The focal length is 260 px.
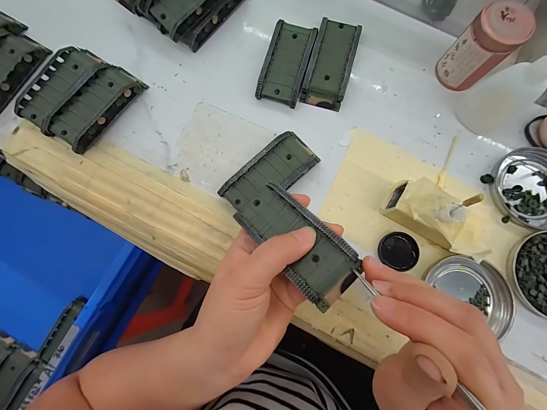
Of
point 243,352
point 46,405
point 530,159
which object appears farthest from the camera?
point 530,159

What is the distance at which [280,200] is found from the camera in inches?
7.90

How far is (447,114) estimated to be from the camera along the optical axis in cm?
26.8

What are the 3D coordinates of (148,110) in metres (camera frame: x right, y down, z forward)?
(-0.134, -0.101, 0.274)

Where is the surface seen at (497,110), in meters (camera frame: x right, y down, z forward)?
(0.205, -0.086, 0.235)

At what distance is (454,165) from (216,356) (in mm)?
278

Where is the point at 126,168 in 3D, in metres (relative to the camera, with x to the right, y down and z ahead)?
(-0.147, -0.037, 0.257)

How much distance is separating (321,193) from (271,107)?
10.6 cm

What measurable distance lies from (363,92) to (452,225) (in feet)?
0.518

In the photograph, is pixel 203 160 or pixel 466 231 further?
pixel 203 160

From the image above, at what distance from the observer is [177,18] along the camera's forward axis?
26.2 centimetres

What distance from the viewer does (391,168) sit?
260 mm

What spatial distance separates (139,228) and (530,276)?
1.197 ft

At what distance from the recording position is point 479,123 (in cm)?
25.0

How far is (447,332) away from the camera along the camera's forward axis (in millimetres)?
122

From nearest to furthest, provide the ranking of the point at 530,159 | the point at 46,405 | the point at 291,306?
the point at 291,306, the point at 46,405, the point at 530,159

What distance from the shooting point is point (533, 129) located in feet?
0.863

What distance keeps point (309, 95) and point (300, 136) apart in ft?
0.147

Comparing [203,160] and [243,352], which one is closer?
[243,352]

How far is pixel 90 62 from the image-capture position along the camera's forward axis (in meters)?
0.268

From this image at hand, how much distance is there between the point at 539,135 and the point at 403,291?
0.256 meters

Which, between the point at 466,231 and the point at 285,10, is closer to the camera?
the point at 466,231

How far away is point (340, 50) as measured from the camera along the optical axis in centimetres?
27.1
